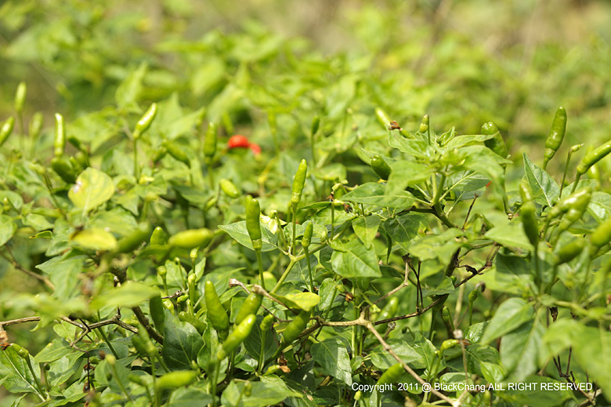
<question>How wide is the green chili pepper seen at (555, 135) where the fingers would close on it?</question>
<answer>0.8cm</answer>
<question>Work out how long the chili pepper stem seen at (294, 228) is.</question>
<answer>2.5cm</answer>
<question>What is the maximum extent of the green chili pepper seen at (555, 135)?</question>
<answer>3.4cm</answer>
